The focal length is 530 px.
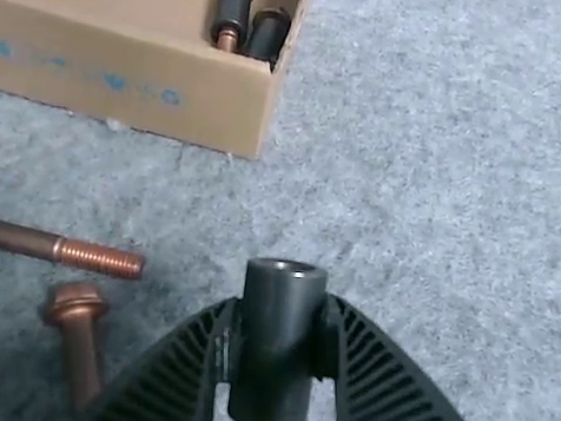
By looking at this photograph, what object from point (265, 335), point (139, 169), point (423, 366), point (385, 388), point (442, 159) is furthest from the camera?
point (442, 159)

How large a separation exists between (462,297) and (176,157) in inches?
5.22

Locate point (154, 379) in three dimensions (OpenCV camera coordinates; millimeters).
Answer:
(-22, 30, 96)

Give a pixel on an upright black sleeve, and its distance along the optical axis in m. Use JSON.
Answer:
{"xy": [268, 394], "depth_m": 0.122}

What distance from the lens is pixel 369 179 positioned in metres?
0.238

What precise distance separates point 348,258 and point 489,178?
0.287 ft

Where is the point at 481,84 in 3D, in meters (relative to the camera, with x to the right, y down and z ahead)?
(0.110, -0.069, 0.288)

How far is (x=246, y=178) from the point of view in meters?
0.229

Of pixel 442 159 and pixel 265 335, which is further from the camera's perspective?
pixel 442 159

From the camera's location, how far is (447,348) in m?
0.197

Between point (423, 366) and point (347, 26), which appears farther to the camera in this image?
point (347, 26)

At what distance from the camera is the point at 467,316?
0.675 feet

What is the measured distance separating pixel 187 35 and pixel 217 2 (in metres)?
0.022

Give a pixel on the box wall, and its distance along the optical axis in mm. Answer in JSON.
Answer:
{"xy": [92, 47], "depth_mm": 203}

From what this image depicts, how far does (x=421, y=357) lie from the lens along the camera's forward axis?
0.636 feet

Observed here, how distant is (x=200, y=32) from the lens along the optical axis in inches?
10.88

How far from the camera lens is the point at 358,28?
300 mm

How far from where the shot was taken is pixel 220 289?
198mm

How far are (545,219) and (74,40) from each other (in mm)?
212
